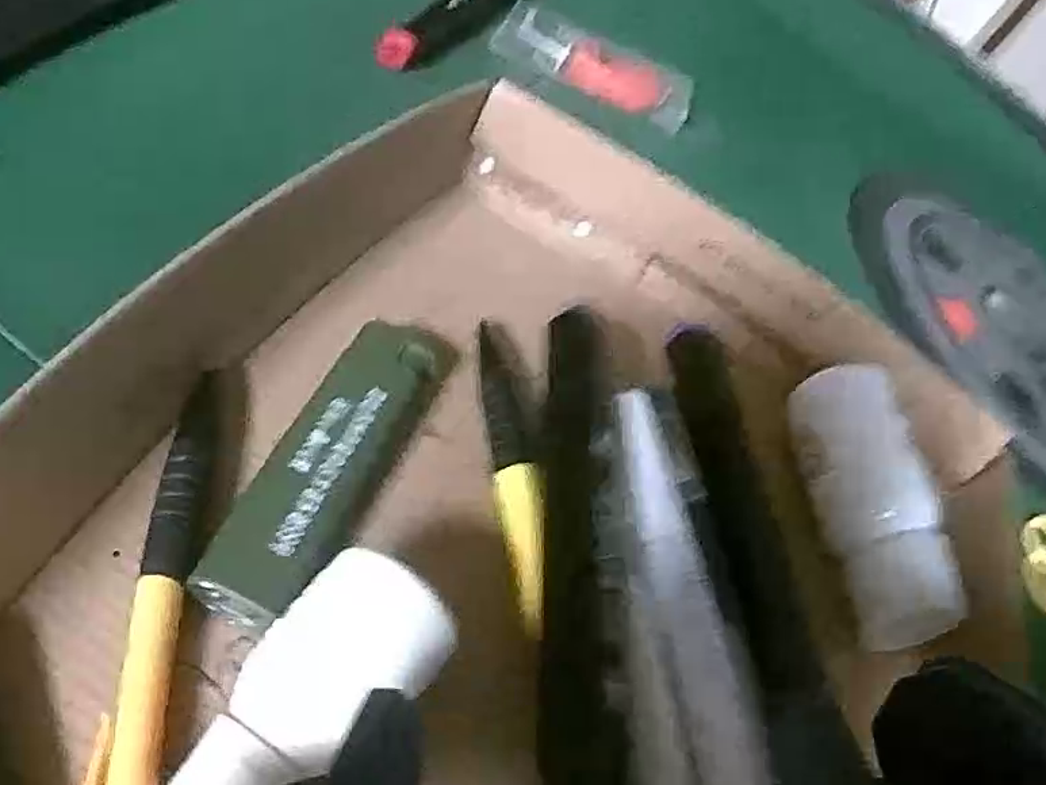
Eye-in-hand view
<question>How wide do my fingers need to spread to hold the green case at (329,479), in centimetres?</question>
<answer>2.3 centimetres wide.</answer>
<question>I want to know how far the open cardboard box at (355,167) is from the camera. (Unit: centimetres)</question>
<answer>That's 18.6 centimetres.</answer>
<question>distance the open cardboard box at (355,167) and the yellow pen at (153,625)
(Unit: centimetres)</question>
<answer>Looks like 11.8 centimetres.</answer>
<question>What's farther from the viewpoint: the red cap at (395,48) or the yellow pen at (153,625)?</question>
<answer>The red cap is the more distant one.</answer>
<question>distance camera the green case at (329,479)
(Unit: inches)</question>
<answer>That's 6.1 inches.</answer>
